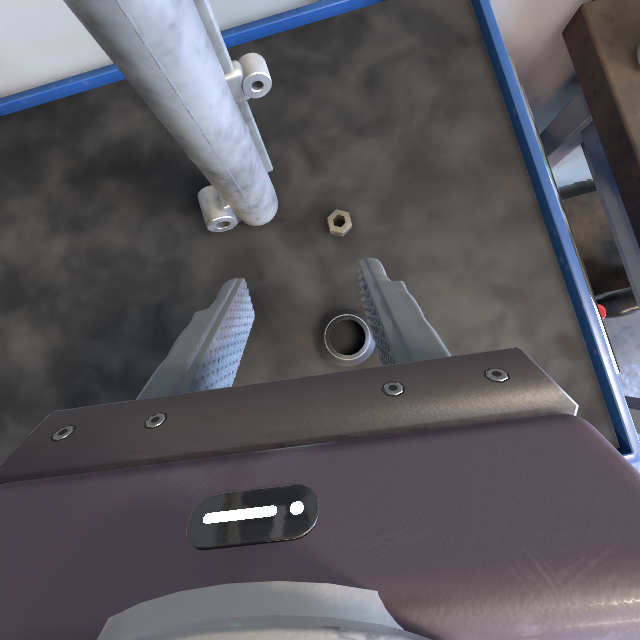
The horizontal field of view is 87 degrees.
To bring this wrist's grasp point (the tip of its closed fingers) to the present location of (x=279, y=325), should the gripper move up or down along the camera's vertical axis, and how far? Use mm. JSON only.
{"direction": "down", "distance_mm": 22}

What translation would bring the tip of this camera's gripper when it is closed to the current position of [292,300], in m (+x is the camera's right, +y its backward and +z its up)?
(-0.016, -0.116, 0.000)

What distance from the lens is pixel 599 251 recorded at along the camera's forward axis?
0.977m

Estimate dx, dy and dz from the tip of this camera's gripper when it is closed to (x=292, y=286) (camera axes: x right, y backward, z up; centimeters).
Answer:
(-1.6, -11.7, 1.3)

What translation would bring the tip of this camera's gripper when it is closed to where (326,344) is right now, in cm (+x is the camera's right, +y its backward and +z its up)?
(1.4, -9.5, -3.7)

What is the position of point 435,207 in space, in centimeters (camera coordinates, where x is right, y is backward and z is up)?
(10.3, -29.9, 10.0)

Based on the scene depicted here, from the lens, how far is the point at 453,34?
31.2 cm

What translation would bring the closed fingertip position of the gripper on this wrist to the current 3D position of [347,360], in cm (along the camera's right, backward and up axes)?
(3.1, -9.5, -5.1)

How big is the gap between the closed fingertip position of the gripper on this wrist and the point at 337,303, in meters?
0.116

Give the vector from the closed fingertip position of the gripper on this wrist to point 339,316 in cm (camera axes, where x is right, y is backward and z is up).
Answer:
(2.5, -9.6, -1.4)

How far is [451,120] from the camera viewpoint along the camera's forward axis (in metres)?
0.305

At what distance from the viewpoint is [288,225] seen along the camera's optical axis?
307 mm

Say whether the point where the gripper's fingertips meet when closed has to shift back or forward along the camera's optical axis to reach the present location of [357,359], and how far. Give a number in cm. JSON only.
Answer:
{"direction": "forward", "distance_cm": 9.6}

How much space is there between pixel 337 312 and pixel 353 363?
4.5 centimetres

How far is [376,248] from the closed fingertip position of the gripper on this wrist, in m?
0.137

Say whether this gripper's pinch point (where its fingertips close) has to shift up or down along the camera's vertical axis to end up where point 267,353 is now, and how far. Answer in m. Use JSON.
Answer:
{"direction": "down", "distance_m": 0.047}

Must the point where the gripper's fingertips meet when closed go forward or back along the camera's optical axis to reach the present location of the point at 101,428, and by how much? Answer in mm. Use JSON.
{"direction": "back", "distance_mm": 113}

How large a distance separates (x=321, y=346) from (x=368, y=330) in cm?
4.2

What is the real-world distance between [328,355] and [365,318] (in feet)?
0.145

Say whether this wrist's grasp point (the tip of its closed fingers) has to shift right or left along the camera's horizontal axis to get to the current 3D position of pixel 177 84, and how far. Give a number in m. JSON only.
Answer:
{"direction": "left", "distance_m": 0.052}
